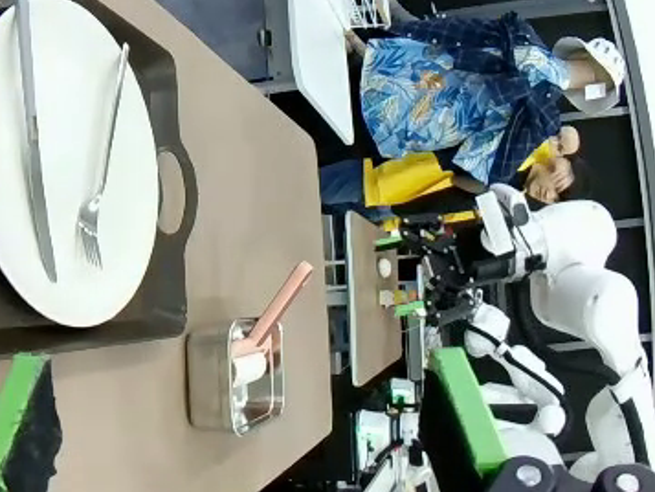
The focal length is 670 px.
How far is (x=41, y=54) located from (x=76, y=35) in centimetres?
4.9

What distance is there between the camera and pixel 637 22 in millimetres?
4192

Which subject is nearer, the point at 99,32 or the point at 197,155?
the point at 99,32

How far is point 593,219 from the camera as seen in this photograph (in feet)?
2.90

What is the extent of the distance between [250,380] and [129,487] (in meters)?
0.24

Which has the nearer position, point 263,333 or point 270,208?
point 263,333

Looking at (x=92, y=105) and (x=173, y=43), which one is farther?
(x=173, y=43)

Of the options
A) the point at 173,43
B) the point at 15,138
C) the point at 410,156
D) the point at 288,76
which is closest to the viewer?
the point at 15,138

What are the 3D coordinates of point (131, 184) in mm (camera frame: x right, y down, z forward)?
(-170, -53, 561)

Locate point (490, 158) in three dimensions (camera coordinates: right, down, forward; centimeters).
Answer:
(50.9, -26.0, 201.5)

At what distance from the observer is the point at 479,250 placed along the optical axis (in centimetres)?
80.8

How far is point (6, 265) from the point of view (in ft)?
1.28

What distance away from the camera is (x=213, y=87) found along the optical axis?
2.710 feet

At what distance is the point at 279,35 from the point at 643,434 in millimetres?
1021

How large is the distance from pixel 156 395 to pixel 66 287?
7.81 inches

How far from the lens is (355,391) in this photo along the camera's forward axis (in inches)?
86.40

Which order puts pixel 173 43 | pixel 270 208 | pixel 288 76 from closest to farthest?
pixel 173 43, pixel 270 208, pixel 288 76

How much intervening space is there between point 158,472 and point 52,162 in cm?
32.2

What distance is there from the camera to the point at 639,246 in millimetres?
4376

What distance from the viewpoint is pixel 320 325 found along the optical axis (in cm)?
126.2

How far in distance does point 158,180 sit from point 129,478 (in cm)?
29.0

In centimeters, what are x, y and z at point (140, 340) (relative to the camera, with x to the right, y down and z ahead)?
(-15.8, 8.3, 55.1)

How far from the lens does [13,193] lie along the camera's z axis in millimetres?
412
